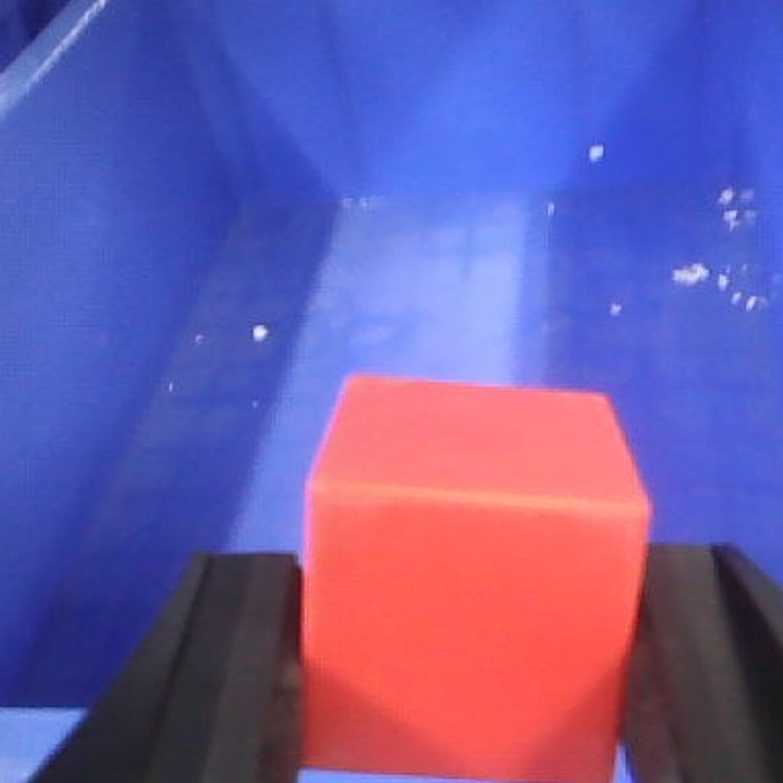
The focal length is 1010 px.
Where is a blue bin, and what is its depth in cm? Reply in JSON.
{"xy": [585, 144], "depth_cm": 59.7}
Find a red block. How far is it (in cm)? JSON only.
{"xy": [481, 516], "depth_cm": 10.0}
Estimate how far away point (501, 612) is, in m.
0.104
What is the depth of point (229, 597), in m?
0.102
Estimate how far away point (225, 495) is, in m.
0.462
